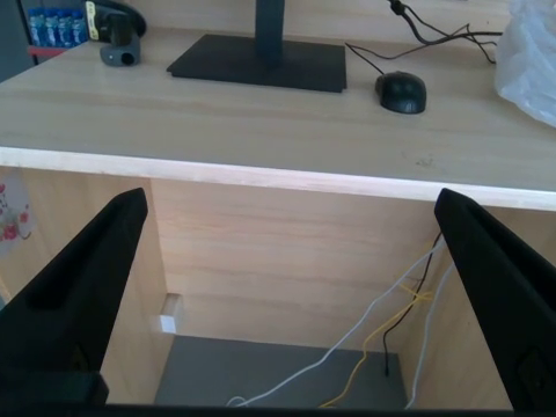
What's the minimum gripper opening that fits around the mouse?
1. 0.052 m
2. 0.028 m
1
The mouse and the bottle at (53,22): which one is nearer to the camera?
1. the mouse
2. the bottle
1
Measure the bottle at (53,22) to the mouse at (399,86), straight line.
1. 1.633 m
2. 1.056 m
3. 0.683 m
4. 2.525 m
1
